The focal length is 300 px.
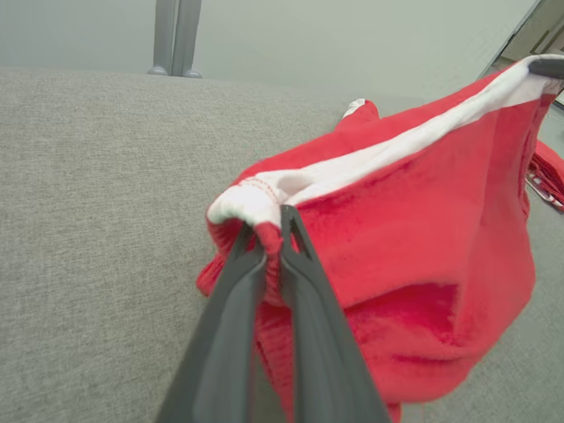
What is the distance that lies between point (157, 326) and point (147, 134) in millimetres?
142

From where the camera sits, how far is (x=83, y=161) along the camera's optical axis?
17.6cm

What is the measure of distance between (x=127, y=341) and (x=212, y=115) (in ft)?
0.644

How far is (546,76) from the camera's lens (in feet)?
0.786

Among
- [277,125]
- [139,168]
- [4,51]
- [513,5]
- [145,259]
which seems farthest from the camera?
[513,5]

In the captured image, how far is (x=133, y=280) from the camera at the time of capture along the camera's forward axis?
0.140 metres

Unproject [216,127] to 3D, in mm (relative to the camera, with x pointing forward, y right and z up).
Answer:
(247, -55, 71)

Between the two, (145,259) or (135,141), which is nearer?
(145,259)

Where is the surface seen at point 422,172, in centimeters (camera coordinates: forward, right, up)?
(17.4, 7.9, 2.2)

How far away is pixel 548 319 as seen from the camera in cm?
23.5

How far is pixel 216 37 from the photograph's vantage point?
1.847 ft

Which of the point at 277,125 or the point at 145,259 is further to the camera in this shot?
the point at 277,125

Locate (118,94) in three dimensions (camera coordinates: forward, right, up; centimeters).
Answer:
(24.2, -13.9, 10.0)

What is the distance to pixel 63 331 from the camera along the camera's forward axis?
0.386 ft

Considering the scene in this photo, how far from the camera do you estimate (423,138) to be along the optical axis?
16.6 cm

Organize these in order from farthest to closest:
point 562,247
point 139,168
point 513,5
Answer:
1. point 513,5
2. point 562,247
3. point 139,168

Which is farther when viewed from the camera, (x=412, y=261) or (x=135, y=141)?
(x=135, y=141)

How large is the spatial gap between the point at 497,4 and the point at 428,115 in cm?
93.1

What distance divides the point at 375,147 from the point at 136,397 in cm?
15.2

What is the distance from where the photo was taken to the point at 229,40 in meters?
0.577

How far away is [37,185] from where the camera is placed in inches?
6.09

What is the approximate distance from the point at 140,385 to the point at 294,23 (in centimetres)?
67.9

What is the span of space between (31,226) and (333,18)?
0.696m
